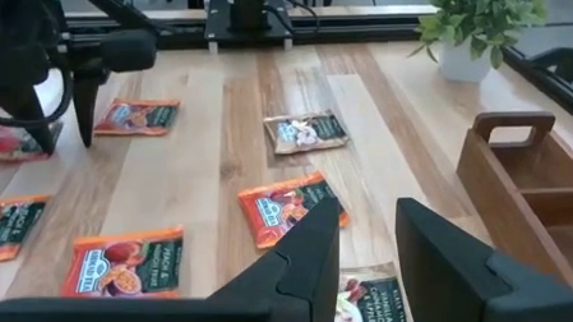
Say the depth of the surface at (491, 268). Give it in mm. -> 65 millimeters
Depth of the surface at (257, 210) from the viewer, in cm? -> 33.8 centimeters
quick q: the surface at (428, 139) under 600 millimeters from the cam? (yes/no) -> Yes
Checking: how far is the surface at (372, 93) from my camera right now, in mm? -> 499 millimeters
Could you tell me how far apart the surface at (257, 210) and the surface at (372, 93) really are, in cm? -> 23.9 centimeters
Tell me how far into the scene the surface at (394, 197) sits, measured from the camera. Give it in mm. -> 353 millimeters
